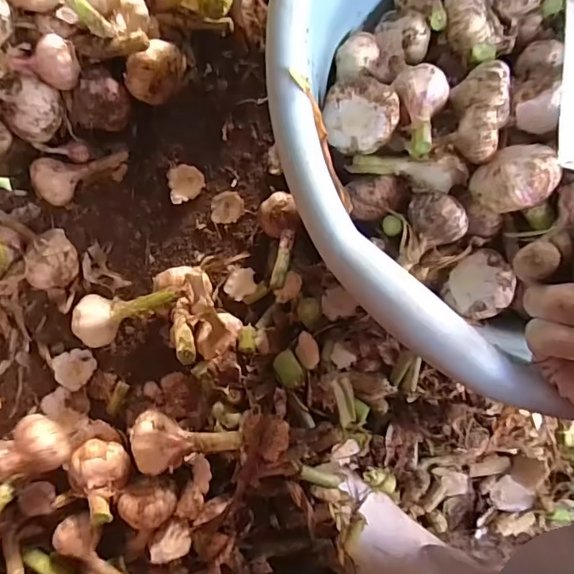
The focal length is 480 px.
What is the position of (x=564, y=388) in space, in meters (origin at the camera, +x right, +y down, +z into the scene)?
(0.164, 0.060, 0.295)

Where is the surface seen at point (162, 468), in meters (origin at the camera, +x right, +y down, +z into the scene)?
(-0.121, 0.175, 0.458)

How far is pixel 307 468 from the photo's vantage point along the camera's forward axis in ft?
1.55

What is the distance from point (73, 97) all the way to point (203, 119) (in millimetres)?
132

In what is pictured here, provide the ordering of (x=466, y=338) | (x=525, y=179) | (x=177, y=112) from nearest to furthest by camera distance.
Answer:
(x=466, y=338) < (x=525, y=179) < (x=177, y=112)

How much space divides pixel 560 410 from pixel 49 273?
42.4 cm

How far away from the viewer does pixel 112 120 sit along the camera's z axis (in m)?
0.45

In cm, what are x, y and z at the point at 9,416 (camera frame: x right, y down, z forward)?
(-28.4, 13.2, 47.7)

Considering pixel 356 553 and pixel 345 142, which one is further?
pixel 356 553

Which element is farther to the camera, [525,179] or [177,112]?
[177,112]

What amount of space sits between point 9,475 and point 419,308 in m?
0.40

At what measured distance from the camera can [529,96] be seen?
0.40 meters

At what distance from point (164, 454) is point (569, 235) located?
37.8 centimetres

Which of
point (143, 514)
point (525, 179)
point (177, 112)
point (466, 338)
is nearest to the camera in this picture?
point (466, 338)

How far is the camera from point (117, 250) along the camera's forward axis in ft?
1.64

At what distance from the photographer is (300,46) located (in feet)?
0.96

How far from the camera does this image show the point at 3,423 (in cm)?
47.8

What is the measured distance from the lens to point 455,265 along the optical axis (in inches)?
16.52

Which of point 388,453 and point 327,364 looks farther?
point 388,453

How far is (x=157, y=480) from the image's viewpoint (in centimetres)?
47.4

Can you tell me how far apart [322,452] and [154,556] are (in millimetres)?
188

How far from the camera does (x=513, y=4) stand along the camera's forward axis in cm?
43.6

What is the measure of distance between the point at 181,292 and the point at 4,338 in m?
0.19
